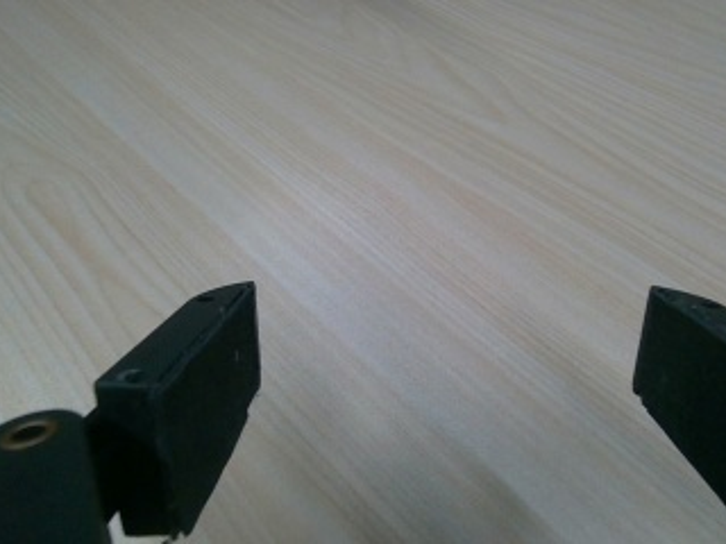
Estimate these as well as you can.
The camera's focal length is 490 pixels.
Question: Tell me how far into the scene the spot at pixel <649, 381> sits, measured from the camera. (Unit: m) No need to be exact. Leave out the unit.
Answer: 0.09

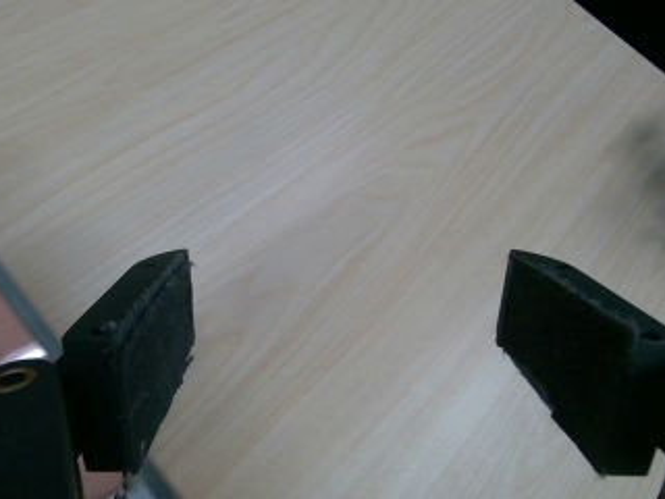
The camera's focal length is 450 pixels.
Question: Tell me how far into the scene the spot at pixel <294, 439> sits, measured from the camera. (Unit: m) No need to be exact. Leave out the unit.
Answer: 0.24

